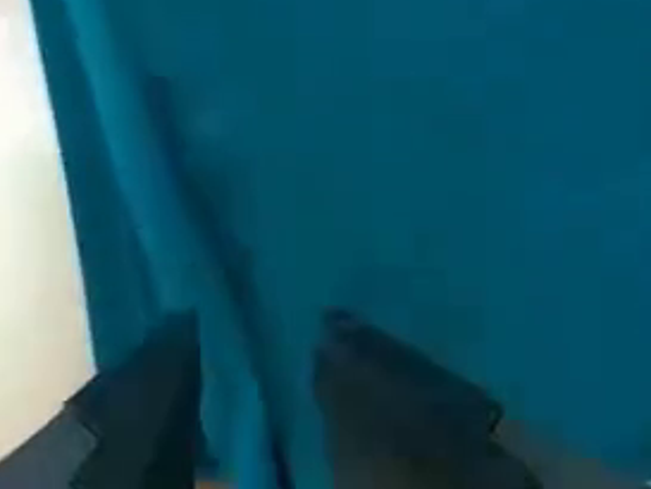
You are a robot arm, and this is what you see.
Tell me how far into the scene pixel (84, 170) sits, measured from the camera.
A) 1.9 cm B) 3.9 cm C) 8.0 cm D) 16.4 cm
D)
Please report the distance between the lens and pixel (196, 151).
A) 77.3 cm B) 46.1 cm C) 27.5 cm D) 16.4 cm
D)
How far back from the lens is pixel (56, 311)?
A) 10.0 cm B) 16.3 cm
B)
